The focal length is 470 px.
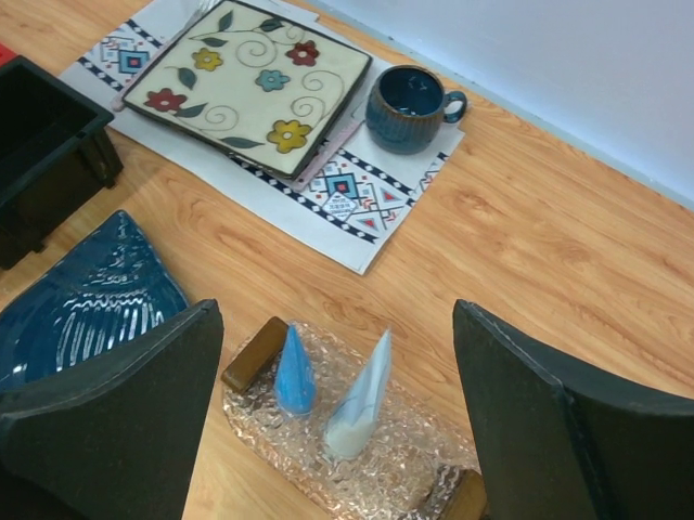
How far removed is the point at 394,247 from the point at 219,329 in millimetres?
337

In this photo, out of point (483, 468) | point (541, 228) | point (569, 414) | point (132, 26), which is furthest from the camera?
point (132, 26)

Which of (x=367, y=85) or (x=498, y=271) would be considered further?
(x=367, y=85)

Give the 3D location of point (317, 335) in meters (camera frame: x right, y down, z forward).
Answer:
(-0.026, 0.066, 0.411)

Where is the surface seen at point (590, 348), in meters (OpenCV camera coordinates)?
(0.232, 0.084, 0.445)

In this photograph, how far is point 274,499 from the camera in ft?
1.174

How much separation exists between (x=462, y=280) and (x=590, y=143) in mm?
277

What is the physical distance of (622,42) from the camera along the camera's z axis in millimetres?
480

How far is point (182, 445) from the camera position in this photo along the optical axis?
112mm

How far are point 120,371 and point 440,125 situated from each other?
460mm

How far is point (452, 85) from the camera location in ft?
1.930

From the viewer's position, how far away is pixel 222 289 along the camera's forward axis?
429 mm

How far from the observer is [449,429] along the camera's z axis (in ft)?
1.296

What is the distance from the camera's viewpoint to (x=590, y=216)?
1.693ft

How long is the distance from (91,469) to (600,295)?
0.498 metres

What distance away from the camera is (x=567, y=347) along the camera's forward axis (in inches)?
17.44

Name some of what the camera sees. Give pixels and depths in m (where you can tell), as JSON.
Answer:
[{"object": "clear rectangular plastic tray", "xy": [394, 477]}, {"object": "dark blue leaf-shaped dish", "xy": [79, 314], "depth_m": 0.377}]
